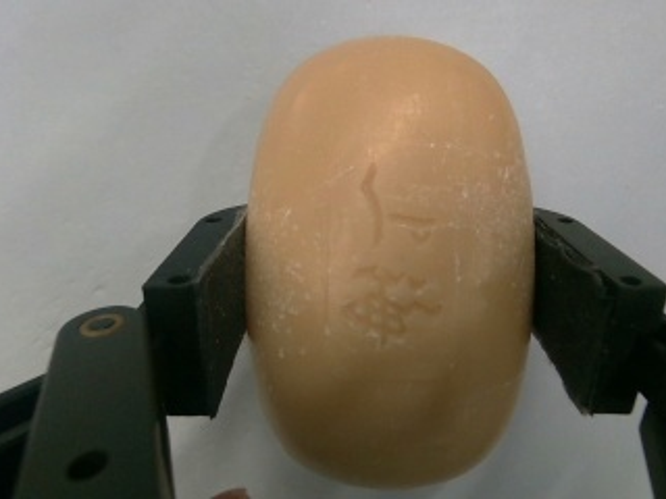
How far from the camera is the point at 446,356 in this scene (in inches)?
2.88

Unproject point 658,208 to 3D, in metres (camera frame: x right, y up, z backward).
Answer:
(0.088, 0.011, -0.117)

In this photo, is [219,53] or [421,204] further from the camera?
[219,53]

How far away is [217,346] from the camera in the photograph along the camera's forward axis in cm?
7.8

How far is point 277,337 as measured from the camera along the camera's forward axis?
78 millimetres

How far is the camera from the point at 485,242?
0.073m

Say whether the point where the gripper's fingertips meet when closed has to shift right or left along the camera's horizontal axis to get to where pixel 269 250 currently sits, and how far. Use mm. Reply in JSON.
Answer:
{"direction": "left", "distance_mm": 21}

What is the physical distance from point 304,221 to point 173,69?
0.077 meters

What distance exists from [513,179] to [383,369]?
39 millimetres

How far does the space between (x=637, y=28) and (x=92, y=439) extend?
0.154 metres

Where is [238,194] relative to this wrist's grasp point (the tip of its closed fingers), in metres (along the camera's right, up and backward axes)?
(-0.035, 0.010, -0.015)

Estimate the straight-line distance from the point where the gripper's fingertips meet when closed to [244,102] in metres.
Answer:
0.051

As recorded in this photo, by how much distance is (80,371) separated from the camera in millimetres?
62

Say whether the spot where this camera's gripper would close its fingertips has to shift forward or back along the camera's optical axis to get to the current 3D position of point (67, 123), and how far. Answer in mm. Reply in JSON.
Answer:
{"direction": "forward", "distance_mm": 18}

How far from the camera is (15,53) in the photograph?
12.7cm

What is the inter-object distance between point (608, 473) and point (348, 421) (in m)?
0.083

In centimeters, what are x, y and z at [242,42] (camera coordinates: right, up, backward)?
(-2.5, 5.7, -12.4)

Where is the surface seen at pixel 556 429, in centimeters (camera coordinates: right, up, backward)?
(5.8, -4.7, -11.4)

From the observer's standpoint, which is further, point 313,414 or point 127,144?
point 127,144

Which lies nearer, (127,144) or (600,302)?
(600,302)

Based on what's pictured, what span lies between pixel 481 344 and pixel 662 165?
0.086 metres

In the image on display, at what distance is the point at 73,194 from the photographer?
0.406ft

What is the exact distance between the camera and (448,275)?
2.83 inches

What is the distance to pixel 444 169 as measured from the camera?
7.2cm

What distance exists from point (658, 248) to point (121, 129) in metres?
0.148
